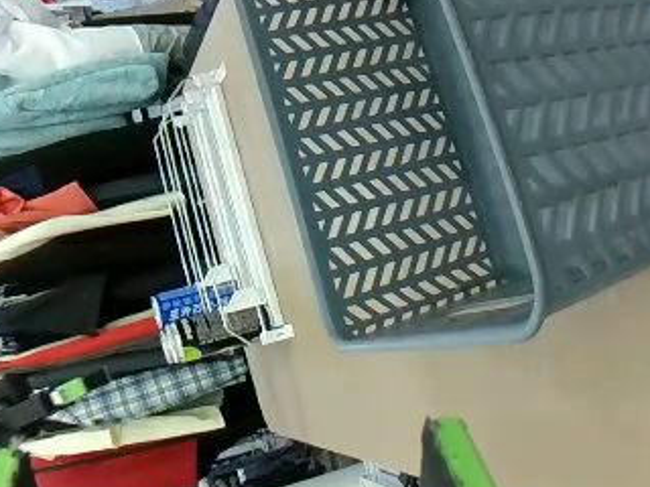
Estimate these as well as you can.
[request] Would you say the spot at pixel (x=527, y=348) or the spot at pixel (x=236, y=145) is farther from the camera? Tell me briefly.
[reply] The spot at pixel (x=236, y=145) sits farther back.
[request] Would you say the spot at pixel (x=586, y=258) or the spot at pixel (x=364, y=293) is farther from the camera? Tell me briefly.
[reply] The spot at pixel (x=364, y=293) sits farther back.
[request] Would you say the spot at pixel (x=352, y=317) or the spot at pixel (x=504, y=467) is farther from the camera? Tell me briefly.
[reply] The spot at pixel (x=504, y=467) sits farther back.
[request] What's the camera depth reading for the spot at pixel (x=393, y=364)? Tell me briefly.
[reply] Maybe 733 millimetres.
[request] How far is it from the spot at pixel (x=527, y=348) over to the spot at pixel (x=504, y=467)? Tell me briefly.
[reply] I'd say 117 millimetres.
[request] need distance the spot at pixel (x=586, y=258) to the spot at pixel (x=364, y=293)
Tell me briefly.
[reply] They're about 196 millimetres apart.
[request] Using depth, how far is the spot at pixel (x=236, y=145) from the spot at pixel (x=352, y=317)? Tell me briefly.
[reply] Roughly 616 millimetres.
